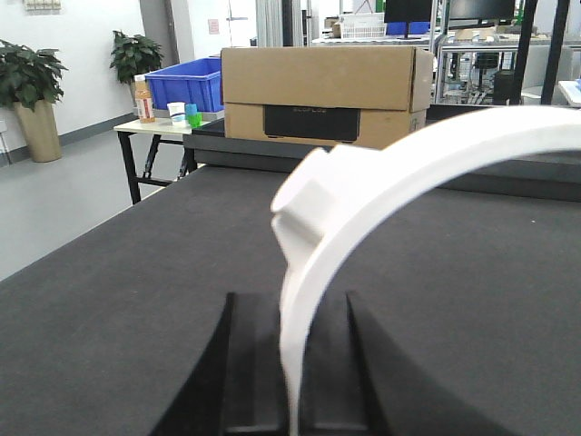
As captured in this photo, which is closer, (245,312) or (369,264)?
(245,312)

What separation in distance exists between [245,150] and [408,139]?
1.010 metres

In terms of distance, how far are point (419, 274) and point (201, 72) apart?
1.684 m

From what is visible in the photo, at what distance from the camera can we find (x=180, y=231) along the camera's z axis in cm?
82.9

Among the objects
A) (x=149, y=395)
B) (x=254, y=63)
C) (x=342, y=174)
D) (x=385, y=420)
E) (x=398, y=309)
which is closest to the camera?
(x=385, y=420)

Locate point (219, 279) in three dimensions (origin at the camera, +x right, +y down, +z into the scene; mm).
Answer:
(-103, 112, 667)

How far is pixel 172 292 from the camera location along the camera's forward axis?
2.111 feet

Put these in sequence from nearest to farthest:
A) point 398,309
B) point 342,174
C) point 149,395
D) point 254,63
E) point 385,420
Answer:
point 385,420 → point 342,174 → point 149,395 → point 398,309 → point 254,63

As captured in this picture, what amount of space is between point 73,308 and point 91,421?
8.60 inches

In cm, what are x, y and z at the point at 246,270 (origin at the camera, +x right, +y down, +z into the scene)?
(-6.5, 10.2, 68.8)

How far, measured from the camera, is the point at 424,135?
93 mm

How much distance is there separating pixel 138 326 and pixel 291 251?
532 mm

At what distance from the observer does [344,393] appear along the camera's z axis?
7.9 centimetres

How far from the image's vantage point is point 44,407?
0.459 m

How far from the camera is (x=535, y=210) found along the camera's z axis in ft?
2.721

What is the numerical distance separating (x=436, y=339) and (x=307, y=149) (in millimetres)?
586

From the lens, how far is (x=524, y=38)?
5.231 ft

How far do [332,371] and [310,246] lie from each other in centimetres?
2.5

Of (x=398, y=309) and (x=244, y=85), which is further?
(x=244, y=85)

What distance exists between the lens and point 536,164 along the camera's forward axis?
0.855m

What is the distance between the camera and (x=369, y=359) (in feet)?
0.267

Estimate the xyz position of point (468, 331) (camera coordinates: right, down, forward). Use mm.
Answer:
(214, 152, 539)

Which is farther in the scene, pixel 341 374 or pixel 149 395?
pixel 149 395
